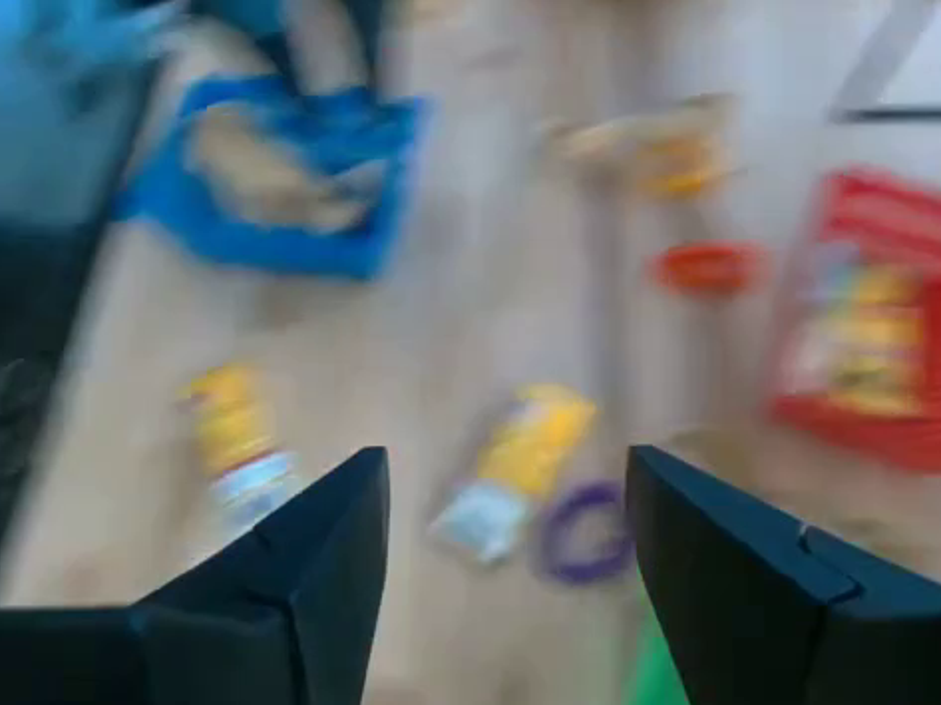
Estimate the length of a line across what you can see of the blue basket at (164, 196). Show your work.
Real span ≈ 15.8 cm
Edge pixels: (153, 155), (409, 195)
Span in pixels = √((409 - 153)² + (195 - 155)²) = 259 px
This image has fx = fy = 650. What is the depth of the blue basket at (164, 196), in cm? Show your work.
Distance from the camera = focal length · real span / span in pixels = 650 · 15.8 / 259 = 39.7 cm
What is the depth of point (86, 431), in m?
0.37
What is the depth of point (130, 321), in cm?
40.1
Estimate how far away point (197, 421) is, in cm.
36.6
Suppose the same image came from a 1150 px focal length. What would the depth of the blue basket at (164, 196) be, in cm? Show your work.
Distance from the camera = focal length · real span / span in pixels = 1150 · 15.8 / 259 = 70.2 cm
